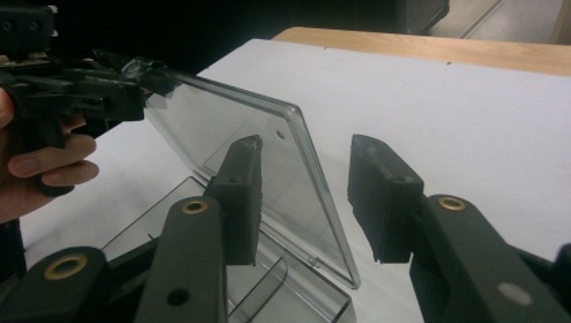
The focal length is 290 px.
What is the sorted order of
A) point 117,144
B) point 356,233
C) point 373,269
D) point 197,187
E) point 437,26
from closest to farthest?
point 373,269
point 356,233
point 197,187
point 117,144
point 437,26

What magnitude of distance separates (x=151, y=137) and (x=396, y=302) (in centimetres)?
38.1

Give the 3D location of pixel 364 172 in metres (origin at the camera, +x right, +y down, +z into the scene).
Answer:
(0.023, 0.003, 0.087)

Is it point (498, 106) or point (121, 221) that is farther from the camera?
point (121, 221)

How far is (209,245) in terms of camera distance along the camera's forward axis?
56 millimetres

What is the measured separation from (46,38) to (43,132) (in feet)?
0.239

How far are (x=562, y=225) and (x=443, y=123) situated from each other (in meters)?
0.130

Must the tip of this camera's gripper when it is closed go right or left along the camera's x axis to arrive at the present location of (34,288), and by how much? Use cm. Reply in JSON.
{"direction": "left", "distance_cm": 5.2}

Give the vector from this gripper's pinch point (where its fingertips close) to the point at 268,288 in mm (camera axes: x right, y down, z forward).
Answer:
(-21, 89, 106)

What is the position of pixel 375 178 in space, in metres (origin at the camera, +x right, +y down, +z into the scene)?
(0.025, 0.005, 0.080)

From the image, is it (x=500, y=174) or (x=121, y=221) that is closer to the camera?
(x=500, y=174)

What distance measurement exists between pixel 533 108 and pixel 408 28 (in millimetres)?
1365

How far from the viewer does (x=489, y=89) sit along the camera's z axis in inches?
12.14

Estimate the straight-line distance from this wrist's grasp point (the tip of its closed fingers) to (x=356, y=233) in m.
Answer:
0.139

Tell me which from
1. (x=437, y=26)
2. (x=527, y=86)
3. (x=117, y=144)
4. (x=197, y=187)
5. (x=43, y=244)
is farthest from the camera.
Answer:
(x=437, y=26)

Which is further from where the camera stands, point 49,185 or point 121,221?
point 121,221

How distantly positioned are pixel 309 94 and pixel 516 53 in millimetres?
269

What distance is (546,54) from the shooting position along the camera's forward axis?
0.352 metres

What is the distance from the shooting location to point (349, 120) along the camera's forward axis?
1.104ft

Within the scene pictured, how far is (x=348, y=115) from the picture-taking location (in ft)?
1.133

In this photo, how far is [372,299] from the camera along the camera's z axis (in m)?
0.195

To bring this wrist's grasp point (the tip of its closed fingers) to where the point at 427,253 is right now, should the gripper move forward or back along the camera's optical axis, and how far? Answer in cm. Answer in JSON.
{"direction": "back", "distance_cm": 4.6}

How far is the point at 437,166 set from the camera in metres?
0.258

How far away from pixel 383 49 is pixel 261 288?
1.343 ft

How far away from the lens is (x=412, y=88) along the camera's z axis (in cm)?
34.7

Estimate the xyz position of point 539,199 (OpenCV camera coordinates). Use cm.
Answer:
(18.5, 2.8, 21.1)

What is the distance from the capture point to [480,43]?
0.409m
